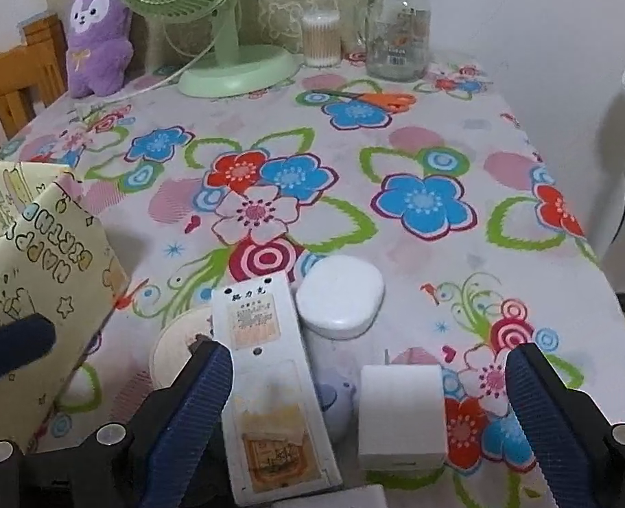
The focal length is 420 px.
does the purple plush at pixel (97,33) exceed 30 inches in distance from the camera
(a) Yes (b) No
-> b
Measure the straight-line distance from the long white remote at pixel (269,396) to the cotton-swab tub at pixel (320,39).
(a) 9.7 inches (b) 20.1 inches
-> b
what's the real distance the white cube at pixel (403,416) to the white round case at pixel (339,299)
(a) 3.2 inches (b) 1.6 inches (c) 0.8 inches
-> a
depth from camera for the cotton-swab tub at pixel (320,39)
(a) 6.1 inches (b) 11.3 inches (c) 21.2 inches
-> c
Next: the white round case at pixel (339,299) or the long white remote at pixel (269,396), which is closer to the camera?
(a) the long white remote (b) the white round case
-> a
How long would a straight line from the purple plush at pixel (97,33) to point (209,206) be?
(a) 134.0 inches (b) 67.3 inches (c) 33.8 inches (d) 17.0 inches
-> d
